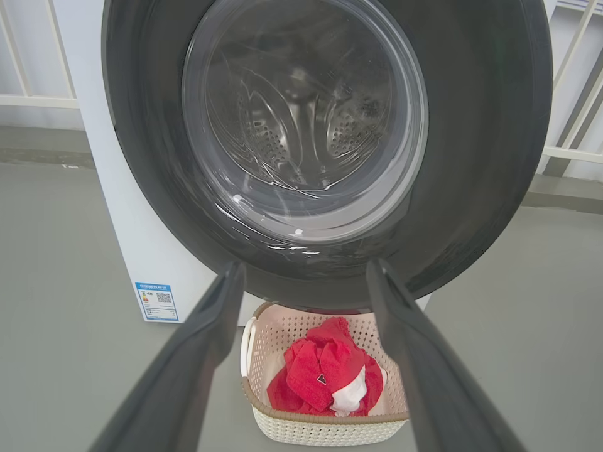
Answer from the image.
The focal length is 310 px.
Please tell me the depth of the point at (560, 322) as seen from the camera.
about 78.9cm

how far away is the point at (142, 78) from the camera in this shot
about 38.5cm

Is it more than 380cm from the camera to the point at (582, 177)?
nope

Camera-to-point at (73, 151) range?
about 125.7cm

